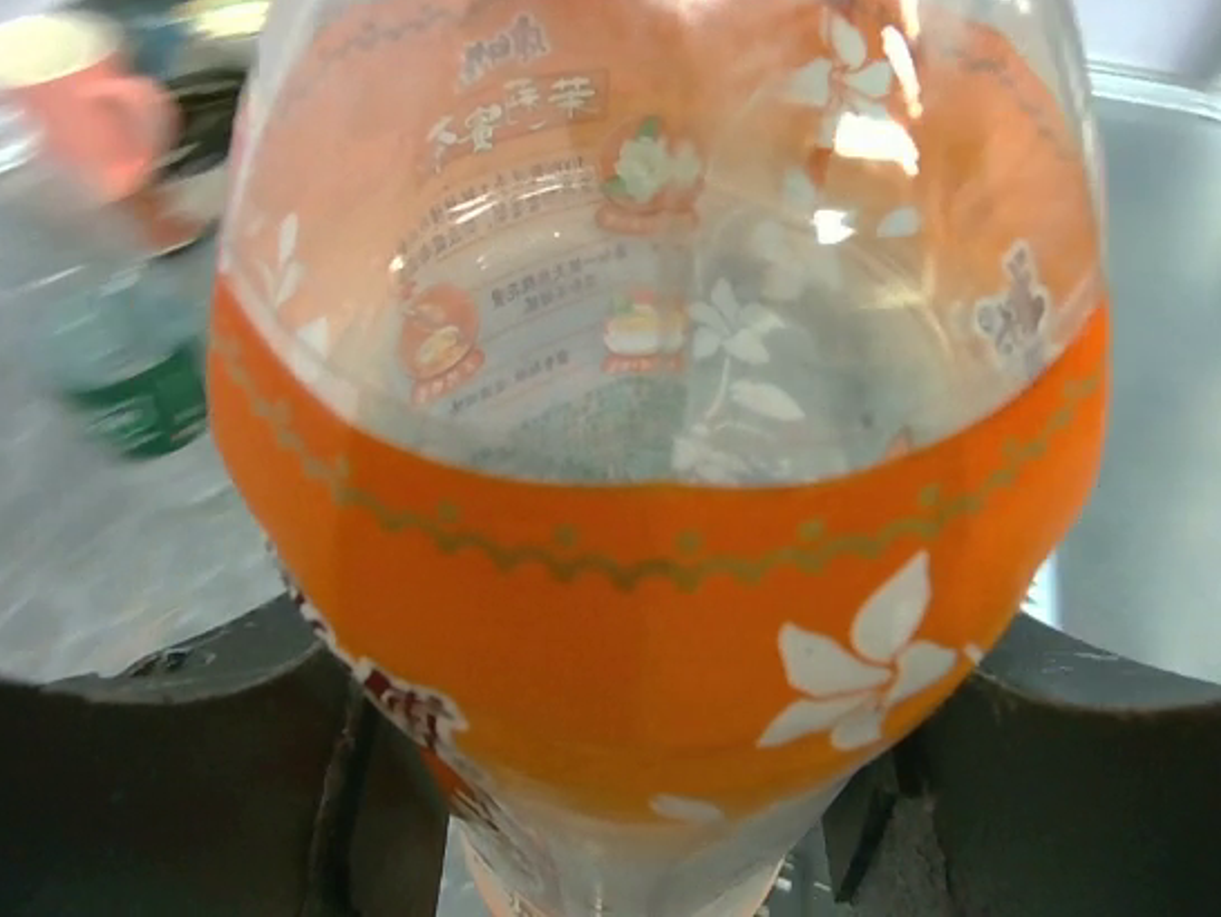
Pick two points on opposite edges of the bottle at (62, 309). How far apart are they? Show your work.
True size ≈ 6.3 cm
Endpoints: (18, 349), (137, 244)
Apparent size = √((137 - 18)² + (349 - 244)²) = 159 px
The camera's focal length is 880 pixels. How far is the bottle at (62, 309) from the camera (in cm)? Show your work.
Distance from the camera = focal length × true size / apparent size = 880 × 6.3 / 159 = 34.9 cm
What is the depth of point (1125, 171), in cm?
68.9
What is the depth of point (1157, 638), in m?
0.441
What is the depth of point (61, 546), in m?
0.443
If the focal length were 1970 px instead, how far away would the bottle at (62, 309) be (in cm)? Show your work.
Distance from the camera = focal length × true size / apparent size = 1970 × 6.3 / 159 = 78.1 cm
